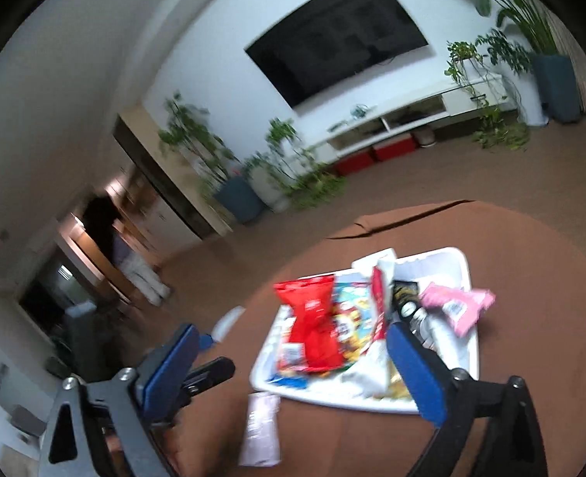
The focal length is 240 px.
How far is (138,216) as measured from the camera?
11.086ft

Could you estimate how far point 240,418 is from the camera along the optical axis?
0.246 metres

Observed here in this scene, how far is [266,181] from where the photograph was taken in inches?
83.74

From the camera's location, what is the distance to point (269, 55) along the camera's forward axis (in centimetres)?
150.3

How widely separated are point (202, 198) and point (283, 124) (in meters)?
1.437

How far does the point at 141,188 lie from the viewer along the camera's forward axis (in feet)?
9.428

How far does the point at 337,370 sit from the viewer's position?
9.09 inches

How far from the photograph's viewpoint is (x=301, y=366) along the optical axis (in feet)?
0.790

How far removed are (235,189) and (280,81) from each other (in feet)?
3.645

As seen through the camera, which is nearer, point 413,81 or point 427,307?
point 427,307

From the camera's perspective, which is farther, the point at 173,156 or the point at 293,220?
the point at 173,156

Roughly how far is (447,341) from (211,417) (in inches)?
13.25

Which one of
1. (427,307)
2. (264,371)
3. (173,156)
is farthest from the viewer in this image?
(173,156)

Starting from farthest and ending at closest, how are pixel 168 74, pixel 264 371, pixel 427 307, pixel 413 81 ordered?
pixel 168 74, pixel 413 81, pixel 264 371, pixel 427 307

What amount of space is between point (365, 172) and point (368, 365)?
1.792 m

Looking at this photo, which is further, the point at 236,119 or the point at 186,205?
the point at 186,205

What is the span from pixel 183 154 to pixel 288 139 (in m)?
1.458

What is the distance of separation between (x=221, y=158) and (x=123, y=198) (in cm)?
228.3

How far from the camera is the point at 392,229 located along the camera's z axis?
1.230 feet

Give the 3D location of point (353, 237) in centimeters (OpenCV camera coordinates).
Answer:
(11.1, -0.2, 42.9)

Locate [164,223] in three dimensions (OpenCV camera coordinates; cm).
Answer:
(-195.8, -25.4, 324.0)

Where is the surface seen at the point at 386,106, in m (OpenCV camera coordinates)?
(0.681, -0.977, 1.450)

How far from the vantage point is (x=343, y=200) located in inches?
65.20
